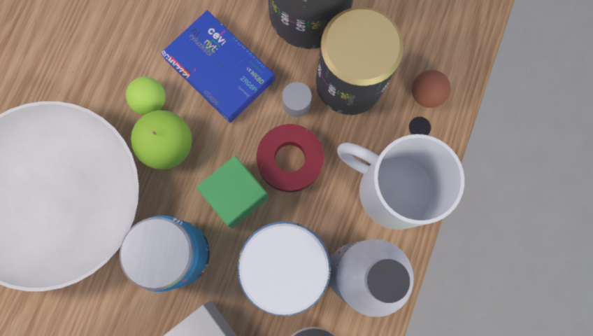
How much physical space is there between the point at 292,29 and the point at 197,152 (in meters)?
0.163

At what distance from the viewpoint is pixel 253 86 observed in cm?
55.7

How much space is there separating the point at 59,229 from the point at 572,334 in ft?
3.910

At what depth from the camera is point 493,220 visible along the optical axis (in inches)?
51.24

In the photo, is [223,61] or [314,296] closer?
[314,296]

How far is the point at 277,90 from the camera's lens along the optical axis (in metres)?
0.580

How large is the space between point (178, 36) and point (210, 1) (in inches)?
2.51

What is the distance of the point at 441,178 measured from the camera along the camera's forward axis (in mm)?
523

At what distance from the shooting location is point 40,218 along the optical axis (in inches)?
21.68

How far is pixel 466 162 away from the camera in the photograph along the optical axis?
1324 millimetres

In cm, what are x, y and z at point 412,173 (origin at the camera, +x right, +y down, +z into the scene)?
(12.3, 0.6, 56.4)

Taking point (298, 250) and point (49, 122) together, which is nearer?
point (298, 250)

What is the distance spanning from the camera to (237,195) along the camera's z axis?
512 millimetres

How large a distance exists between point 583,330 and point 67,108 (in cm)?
124.7

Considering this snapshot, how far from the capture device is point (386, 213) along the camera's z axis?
47.7cm

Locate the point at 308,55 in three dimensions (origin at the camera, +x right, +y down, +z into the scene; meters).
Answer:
(0.014, -0.124, 0.587)

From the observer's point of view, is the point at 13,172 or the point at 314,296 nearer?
the point at 314,296

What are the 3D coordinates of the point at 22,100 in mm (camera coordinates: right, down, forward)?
(-295, -73, 575)

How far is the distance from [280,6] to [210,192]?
0.622 feet

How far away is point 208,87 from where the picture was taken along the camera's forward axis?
1.825ft

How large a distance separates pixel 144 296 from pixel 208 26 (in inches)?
11.36
